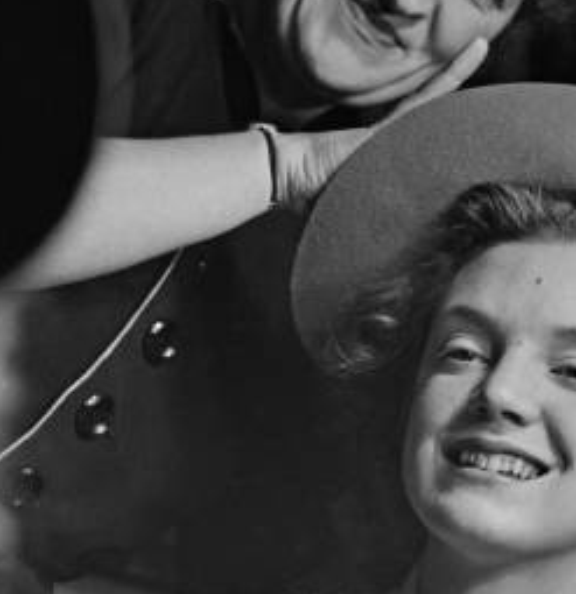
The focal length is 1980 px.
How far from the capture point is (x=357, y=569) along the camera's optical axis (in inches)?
51.5

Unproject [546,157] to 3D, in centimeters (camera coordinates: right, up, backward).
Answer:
(16, 9, -123)

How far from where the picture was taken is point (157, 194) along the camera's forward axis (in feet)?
4.28

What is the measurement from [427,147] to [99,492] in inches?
12.9

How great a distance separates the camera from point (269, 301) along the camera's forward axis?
130 centimetres

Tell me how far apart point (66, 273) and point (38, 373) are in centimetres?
7

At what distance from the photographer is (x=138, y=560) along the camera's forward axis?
4.41 feet

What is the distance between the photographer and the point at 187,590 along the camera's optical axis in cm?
134

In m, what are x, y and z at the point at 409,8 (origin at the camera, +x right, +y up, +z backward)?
(0.08, 0.18, -1.26)

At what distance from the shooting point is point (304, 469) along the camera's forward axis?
4.28 ft

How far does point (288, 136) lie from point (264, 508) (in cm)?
25

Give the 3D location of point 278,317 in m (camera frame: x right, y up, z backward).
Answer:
(-0.01, -0.01, -1.30)

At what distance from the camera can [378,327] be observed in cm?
128

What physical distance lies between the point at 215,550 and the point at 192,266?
19cm

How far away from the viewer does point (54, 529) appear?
1358mm

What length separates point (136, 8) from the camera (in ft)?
4.29

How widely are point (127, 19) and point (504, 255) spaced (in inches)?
11.5

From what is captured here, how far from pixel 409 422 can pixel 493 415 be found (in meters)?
0.06
